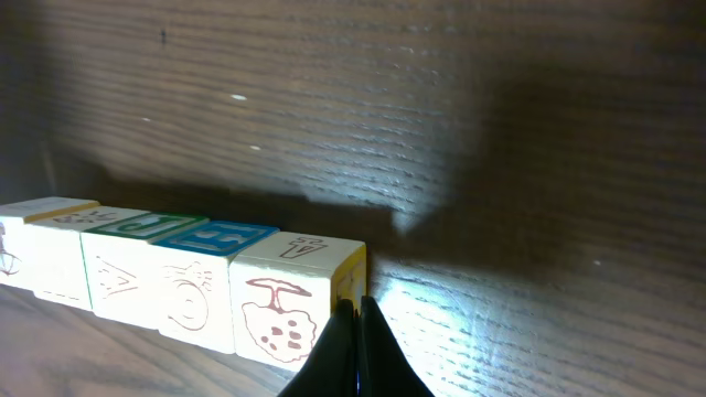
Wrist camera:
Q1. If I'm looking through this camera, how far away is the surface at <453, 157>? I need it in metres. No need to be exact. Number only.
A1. 0.10

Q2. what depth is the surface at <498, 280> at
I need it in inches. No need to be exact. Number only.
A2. 4

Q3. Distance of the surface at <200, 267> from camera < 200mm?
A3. yes

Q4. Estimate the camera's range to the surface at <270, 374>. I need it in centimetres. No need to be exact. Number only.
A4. 14

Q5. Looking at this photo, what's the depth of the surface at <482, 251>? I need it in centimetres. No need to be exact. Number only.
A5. 10

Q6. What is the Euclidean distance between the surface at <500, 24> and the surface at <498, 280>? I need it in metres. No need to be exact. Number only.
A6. 0.07

